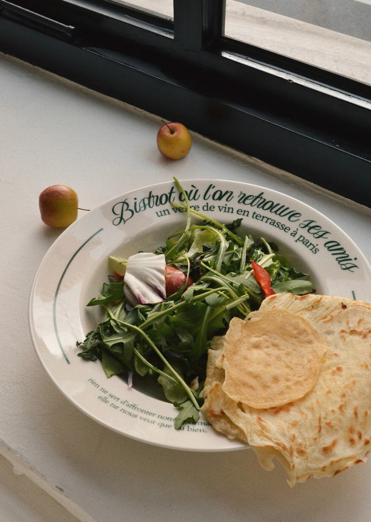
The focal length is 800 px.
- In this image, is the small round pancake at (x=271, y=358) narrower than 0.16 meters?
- Yes.
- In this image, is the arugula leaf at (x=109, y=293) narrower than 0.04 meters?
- Yes.
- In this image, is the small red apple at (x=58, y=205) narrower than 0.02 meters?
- No.
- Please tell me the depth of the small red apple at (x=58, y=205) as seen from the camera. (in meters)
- Looks like 0.756 meters.
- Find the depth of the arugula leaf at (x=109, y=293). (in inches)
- Somewhere near 25.8 inches.
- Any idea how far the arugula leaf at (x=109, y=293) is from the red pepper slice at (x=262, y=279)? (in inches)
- They're about 5.0 inches apart.
